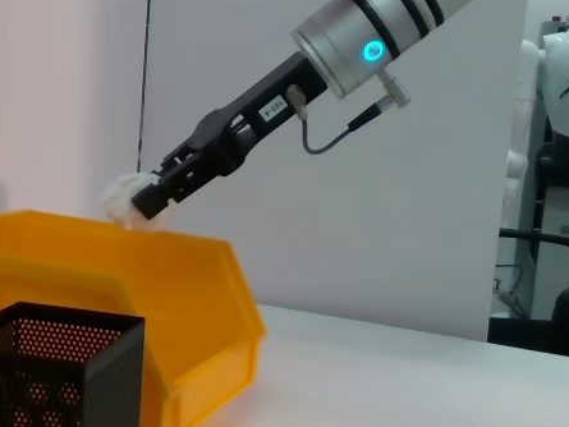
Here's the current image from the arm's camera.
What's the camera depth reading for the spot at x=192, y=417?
Maybe 459 mm.
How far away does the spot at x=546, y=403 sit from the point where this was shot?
Somewhere near 634 mm.
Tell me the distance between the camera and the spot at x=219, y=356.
Looks like 496 mm.
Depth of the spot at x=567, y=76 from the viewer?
The depth is 2161 mm.
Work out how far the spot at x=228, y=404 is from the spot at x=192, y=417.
117 mm or so.
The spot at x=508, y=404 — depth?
Its depth is about 624 mm.
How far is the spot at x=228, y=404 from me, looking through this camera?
It's about 573 mm away.
